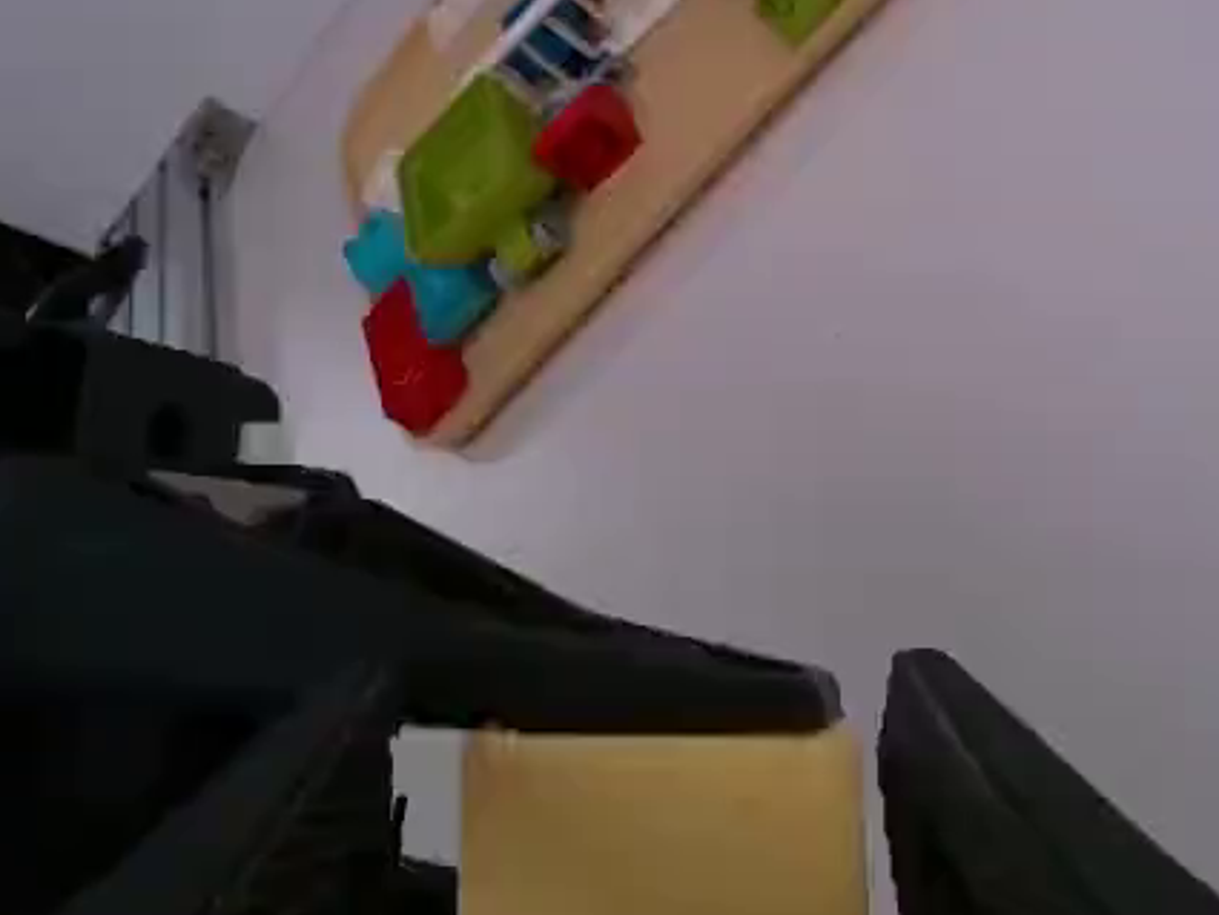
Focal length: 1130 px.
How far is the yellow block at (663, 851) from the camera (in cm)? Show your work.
Physical span ≈ 3.3 cm
Endpoints: (460, 851), (861, 851)
Apparent span = 861 - 460 = 401 px
Distance = focal length * physical span / apparent span = 1130 * 3.3 / 401 = 9.3 cm
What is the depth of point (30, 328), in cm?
12.9
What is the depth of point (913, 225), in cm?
34.6
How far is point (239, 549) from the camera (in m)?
0.103
